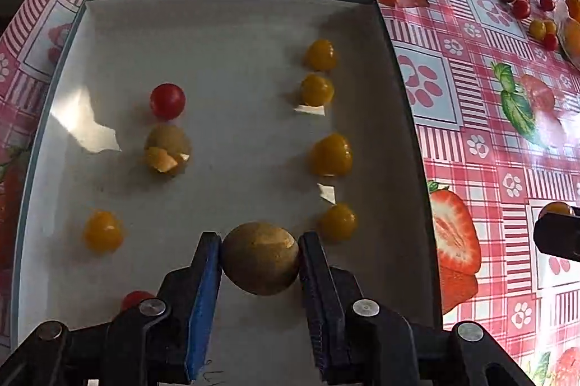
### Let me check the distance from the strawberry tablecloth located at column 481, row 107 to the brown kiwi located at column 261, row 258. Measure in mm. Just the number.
221

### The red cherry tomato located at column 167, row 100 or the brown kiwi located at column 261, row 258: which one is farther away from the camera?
red cherry tomato

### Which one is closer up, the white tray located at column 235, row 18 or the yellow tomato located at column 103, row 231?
yellow tomato

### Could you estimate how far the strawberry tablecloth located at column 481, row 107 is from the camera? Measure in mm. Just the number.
228

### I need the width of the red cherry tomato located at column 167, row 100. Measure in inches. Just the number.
0.8

